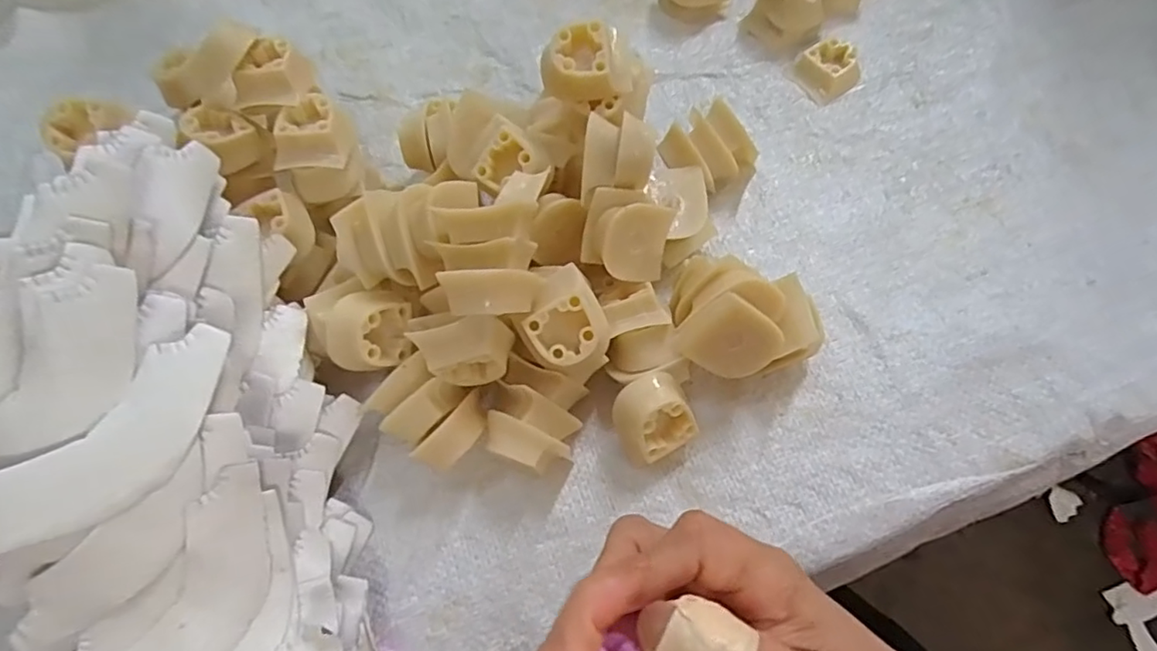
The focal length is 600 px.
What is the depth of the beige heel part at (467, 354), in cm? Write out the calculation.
Opposite edges: (407, 337), (515, 337)
True span ≈ 4.9 cm
Apparent span = 515 - 407 = 108 px
Distance from the camera = focal length * true span / apparent span = 600 * 4.9 / 108 = 27.2 cm
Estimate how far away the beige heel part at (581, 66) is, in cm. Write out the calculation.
Opposite edges: (540, 61), (631, 61)
True span ≈ 4.7 cm
Apparent span = 631 - 540 = 91 px
Distance from the camera = focal length * true span / apparent span = 600 * 4.7 / 91 = 31.0 cm
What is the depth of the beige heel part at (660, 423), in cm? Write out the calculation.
Opposite edges: (634, 380), (670, 453)
True span ≈ 4.1 cm
Apparent span = sqrt((670 - 634)^2 + (453 - 380)^2) = 81 px
Distance from the camera = focal length * true span / apparent span = 600 * 4.1 / 81 = 30.4 cm
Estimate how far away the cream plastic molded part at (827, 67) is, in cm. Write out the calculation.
Opposite edges: (797, 81), (854, 47)
True span ≈ 4.5 cm
Apparent span = sqrt((854 - 797)^2 + (81 - 47)^2) = 66 px
Distance from the camera = focal length * true span / apparent span = 600 * 4.5 / 66 = 40.9 cm
